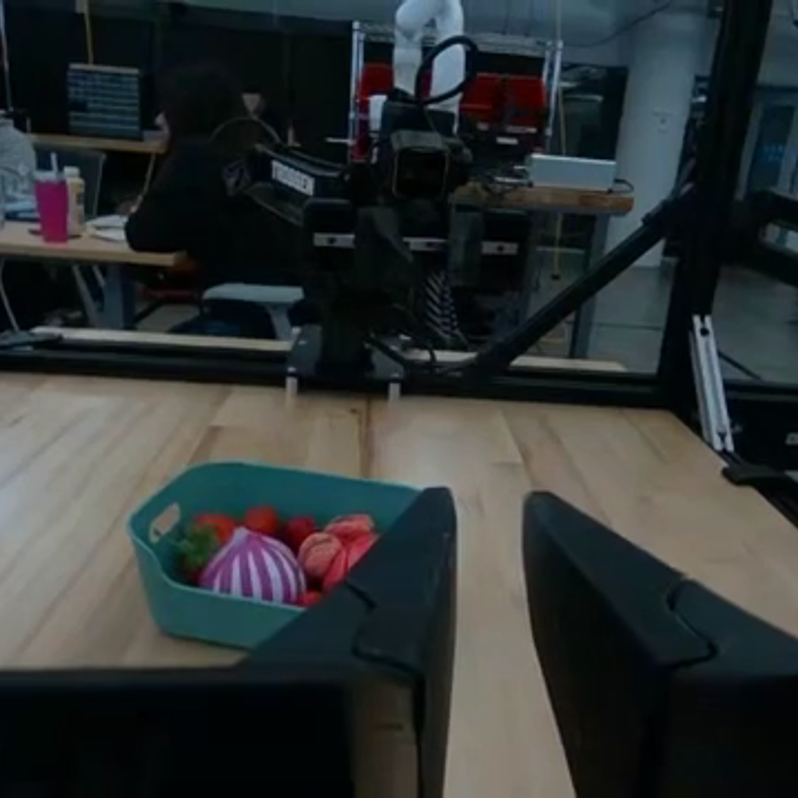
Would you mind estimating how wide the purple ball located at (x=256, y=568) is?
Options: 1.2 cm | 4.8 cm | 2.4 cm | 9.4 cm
4.8 cm
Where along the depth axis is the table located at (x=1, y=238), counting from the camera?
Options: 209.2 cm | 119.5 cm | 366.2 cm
209.2 cm
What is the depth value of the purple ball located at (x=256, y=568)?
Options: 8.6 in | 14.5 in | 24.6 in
14.5 in
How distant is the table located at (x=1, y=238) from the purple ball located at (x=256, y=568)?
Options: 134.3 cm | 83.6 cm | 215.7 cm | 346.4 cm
215.7 cm
